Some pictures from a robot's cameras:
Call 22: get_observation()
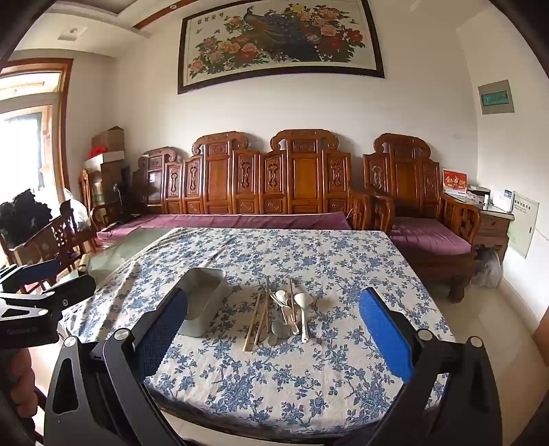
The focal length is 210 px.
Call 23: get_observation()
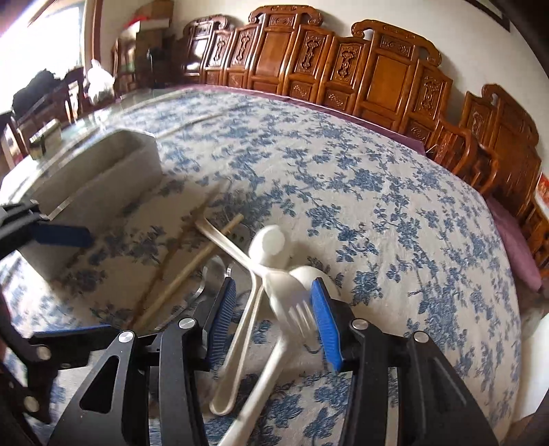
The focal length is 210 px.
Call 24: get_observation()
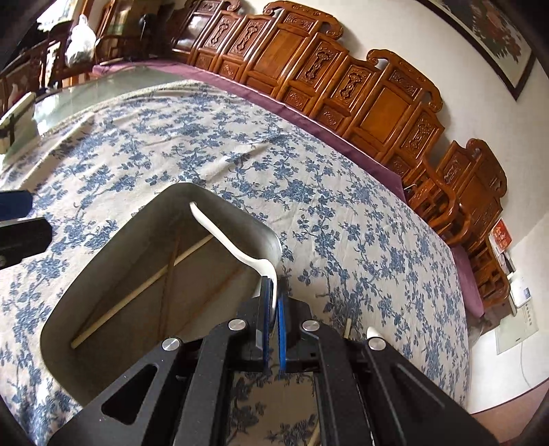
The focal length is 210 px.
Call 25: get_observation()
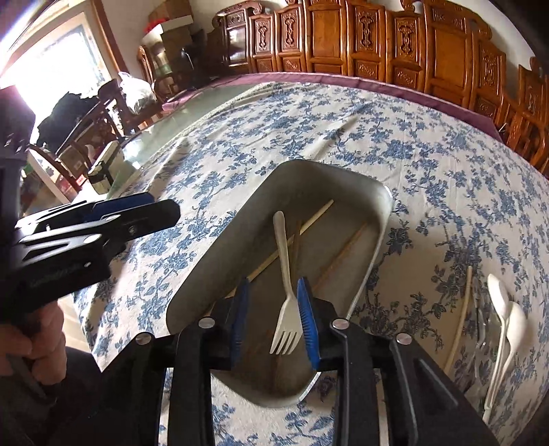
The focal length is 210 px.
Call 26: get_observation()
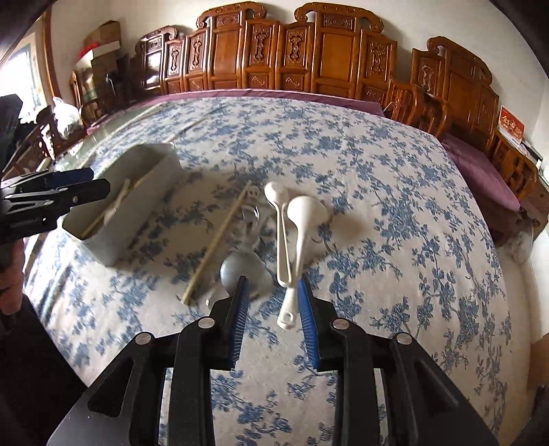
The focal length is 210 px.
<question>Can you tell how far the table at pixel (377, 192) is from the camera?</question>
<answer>Roughly 29.6 cm.</answer>
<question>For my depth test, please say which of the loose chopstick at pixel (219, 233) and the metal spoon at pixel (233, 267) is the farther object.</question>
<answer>The loose chopstick.</answer>
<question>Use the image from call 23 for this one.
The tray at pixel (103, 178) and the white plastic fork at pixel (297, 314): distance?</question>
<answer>Roughly 20.9 cm.</answer>
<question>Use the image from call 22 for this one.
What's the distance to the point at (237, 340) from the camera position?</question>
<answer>Roughly 40.1 cm.</answer>
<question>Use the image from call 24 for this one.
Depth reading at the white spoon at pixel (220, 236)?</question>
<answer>Roughly 15.9 cm.</answer>
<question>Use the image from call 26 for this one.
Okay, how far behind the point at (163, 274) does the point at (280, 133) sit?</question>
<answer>Roughly 20.2 cm.</answer>
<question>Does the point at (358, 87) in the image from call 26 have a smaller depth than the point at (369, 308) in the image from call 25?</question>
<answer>No.</answer>
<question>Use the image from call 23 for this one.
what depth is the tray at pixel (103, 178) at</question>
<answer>Roughly 15.2 cm.</answer>
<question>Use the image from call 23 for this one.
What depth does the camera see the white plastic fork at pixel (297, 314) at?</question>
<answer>Roughly 12.3 cm.</answer>
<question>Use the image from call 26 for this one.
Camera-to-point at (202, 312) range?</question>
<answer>Roughly 18.7 cm.</answer>
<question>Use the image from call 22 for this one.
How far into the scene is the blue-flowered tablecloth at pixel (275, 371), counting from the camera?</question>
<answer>Roughly 32.6 cm.</answer>
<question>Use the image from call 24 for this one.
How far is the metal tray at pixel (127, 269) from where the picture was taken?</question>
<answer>Roughly 15.9 cm.</answer>
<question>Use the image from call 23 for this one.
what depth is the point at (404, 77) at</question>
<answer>Roughly 72.1 cm.</answer>
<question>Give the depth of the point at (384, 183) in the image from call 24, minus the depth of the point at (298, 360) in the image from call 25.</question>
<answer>73.3 cm.</answer>
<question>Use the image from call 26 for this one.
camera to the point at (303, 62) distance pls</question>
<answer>Roughly 94.4 cm.</answer>
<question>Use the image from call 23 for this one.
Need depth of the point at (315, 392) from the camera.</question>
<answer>Roughly 10.8 cm.</answer>
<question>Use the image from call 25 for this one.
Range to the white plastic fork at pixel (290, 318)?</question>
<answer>Roughly 16.8 cm.</answer>
